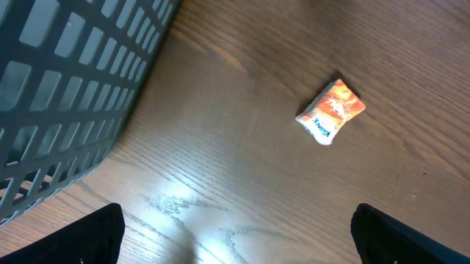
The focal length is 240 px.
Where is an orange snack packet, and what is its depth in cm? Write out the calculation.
Position in the image: (336, 105)
Edge pixels: (310, 133), (352, 91)
Apparent span = √((352 - 310)² + (133 - 91)²) = 59 px
True span ≈ 7.4 cm
Depth = focal length · true span / apparent span = 240 · 7.4 / 59 = 30.1 cm
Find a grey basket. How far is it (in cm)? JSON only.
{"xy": [81, 44], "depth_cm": 15.1}
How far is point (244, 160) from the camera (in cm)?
33.7
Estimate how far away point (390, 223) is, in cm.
7.3
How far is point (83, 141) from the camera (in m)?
0.216
